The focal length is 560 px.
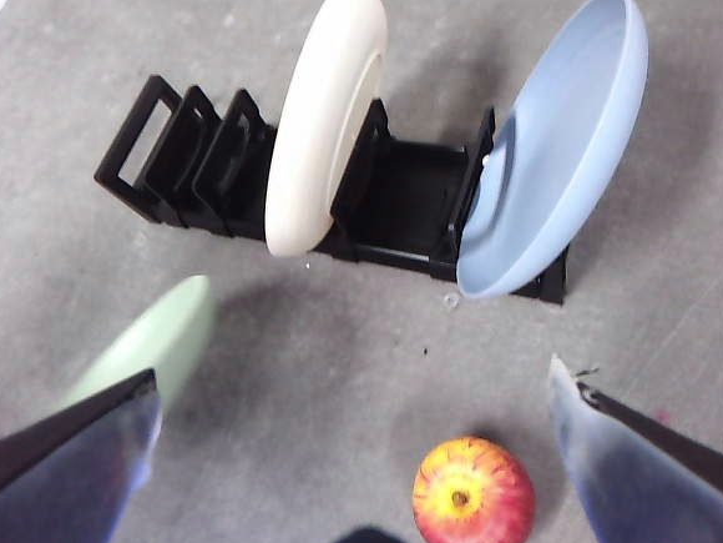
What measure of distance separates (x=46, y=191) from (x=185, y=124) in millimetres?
226

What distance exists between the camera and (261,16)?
0.64 m

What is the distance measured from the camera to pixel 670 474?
0.248ft

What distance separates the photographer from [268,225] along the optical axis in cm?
34.6

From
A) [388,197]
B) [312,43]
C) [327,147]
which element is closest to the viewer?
[312,43]

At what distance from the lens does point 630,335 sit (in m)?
0.38

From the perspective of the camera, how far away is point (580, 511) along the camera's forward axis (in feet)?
0.19

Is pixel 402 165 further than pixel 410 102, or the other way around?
pixel 410 102

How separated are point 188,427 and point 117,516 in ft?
1.41

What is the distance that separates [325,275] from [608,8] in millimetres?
277

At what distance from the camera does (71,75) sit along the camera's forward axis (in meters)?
0.71

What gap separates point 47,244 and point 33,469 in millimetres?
602

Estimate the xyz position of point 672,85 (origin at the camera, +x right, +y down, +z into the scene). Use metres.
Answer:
(0.246, -0.147, 0.448)

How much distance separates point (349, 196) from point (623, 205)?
0.670ft

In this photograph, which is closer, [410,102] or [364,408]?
[364,408]

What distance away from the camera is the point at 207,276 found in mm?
515

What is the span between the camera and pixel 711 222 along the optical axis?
39.6 centimetres

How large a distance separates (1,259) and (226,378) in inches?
12.93

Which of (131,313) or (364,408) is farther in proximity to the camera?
(131,313)

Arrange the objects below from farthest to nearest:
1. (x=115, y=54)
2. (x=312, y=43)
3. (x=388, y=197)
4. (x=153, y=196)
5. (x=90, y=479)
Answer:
1. (x=115, y=54)
2. (x=153, y=196)
3. (x=388, y=197)
4. (x=312, y=43)
5. (x=90, y=479)

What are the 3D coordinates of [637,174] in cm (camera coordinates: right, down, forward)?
(20.8, -7.3, 42.8)

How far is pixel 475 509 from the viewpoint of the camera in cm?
6.3

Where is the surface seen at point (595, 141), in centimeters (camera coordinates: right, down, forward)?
(10.5, -5.8, 25.4)
